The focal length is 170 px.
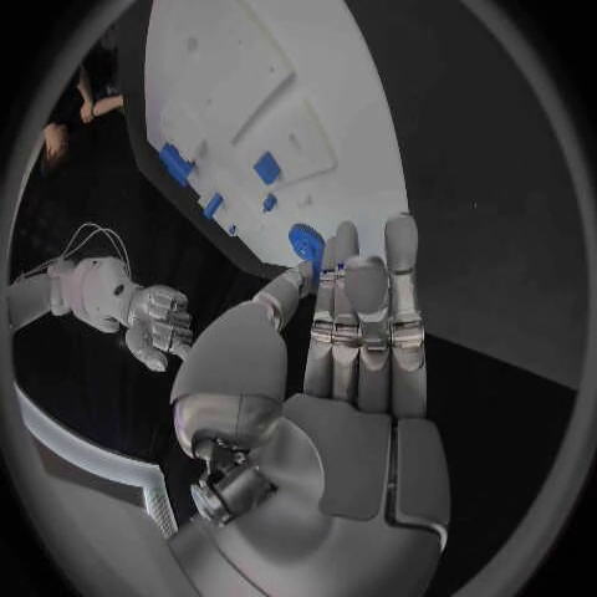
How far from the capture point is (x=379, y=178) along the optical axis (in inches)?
4.48

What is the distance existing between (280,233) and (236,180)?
0.096 m

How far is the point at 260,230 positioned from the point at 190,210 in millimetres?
352

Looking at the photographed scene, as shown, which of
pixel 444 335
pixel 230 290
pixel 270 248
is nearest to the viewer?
pixel 444 335

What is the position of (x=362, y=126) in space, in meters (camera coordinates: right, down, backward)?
(0.042, -0.094, -0.089)

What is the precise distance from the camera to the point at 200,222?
0.499m

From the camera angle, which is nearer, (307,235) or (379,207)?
(379,207)

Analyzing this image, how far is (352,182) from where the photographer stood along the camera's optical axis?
0.130 m

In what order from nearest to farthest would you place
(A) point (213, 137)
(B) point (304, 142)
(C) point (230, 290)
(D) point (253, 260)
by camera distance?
(B) point (304, 142)
(A) point (213, 137)
(D) point (253, 260)
(C) point (230, 290)

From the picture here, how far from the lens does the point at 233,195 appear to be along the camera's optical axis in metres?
0.240

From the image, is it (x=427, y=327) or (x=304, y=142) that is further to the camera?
(x=427, y=327)

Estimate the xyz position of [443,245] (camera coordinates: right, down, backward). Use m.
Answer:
(0.136, -0.040, -0.125)

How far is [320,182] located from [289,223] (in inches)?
3.59

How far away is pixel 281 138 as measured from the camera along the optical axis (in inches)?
4.72

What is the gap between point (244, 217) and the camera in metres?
0.277

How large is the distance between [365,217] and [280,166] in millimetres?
91

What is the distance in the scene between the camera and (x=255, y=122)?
121mm

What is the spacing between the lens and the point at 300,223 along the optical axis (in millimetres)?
218

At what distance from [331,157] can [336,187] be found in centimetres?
2.9

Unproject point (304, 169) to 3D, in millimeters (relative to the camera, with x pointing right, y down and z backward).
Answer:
(3, -92, -136)

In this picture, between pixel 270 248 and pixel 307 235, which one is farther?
pixel 270 248

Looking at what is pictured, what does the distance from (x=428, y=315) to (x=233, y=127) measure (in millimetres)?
327

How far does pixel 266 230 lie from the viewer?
0.289 meters
